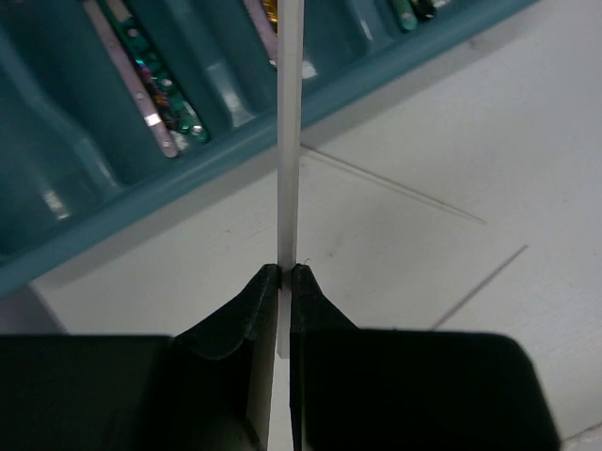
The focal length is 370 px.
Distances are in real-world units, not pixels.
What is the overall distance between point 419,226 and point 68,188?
0.334 metres

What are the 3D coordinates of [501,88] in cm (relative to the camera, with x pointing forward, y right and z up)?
(34.1, 19.2, 13.4)

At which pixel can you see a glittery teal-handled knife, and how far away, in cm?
[155, 89], 31.5 cm

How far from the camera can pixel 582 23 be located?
332 millimetres

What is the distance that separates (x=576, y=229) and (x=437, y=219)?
0.477ft

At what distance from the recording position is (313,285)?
4.62 inches

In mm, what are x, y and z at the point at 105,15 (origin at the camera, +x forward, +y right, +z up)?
(302, -159, 180)

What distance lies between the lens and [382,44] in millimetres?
278

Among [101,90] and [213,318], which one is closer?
[213,318]

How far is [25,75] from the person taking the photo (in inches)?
10.04

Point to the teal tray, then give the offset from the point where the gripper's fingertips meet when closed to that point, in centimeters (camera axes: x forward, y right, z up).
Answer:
(113,225), offset (11.3, -12.7, 2.1)

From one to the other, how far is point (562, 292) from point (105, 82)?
48.9cm

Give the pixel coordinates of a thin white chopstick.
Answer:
(289, 141)

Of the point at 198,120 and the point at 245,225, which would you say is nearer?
the point at 198,120

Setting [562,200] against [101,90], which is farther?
[562,200]

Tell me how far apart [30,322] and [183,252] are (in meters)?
0.177

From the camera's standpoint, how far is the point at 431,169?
0.354 metres

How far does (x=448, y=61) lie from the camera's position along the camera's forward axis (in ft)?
1.100

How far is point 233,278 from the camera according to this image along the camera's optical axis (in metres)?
0.368

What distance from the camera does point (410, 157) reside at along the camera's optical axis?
351mm
